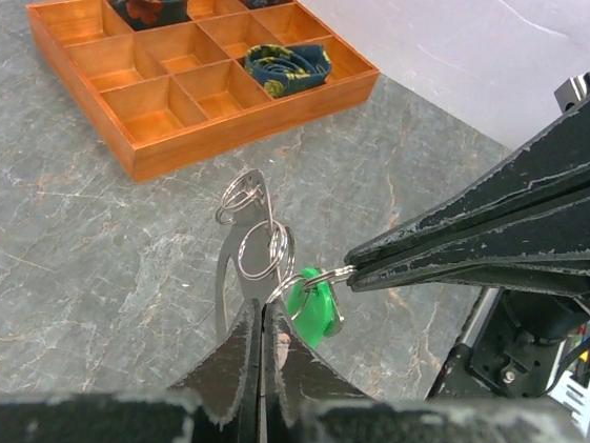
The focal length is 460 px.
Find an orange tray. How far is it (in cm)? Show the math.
Pixel: (164, 100)
Endpoints: (69, 91), (371, 91)
Apparent span = 371 - 69 = 302 px
True span ~ 37.0 cm
Distance from the camera = focal length * true span / apparent span = 460 * 37.0 / 302 = 56.4 cm
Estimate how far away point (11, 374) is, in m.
0.333
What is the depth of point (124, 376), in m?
0.350
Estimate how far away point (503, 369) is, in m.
0.409
